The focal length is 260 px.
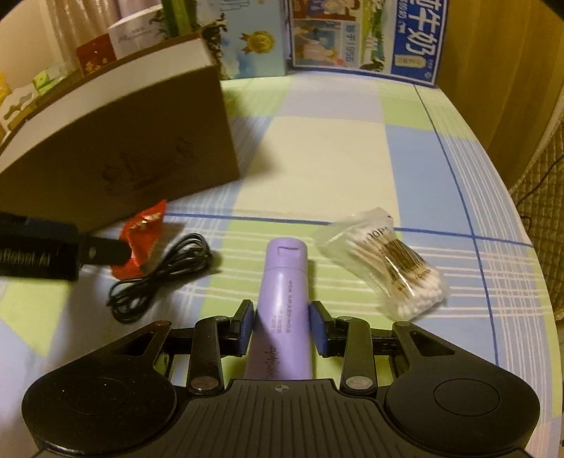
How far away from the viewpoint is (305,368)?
110 mm

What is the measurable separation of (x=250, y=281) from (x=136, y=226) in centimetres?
10.3

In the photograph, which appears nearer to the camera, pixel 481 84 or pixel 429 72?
pixel 429 72

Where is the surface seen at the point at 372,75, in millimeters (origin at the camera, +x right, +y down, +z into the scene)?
(169, -310, 396)

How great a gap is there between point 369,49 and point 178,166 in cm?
39.6

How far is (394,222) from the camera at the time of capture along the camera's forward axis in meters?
0.21

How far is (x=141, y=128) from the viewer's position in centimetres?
17.0

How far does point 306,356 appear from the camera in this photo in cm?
11.5

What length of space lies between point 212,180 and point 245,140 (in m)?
0.08

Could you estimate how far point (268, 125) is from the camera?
0.31 meters

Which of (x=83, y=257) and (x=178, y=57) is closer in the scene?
(x=83, y=257)

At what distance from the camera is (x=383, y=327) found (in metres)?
0.16

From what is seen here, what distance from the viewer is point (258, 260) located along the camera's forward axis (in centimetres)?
19.9

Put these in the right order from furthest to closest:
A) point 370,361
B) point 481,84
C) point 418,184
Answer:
point 481,84 → point 418,184 → point 370,361

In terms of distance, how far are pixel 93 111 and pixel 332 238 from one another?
0.21 m

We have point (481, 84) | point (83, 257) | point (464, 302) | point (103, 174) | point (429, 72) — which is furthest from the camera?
point (481, 84)

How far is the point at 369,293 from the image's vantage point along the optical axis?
176 millimetres

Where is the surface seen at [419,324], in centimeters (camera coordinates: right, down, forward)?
(9.5, 5.6, 15.8)

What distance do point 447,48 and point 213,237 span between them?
0.61 m

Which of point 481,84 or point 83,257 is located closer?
point 83,257

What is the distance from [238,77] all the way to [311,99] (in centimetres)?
16.9

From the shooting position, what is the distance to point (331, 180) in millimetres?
242

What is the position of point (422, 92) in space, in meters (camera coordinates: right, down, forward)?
(0.251, -0.269, 0.364)
